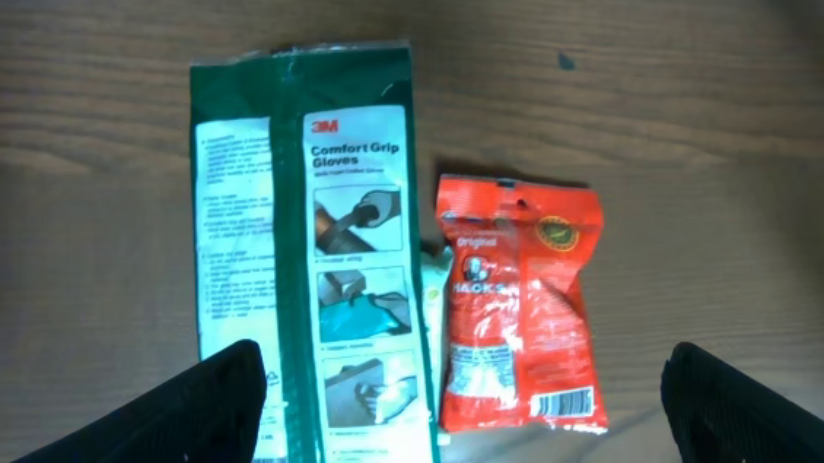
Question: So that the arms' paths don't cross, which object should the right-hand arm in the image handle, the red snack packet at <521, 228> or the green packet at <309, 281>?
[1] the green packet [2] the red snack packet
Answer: [2] the red snack packet

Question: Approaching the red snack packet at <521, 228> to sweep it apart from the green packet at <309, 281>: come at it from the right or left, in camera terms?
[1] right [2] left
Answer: [2] left

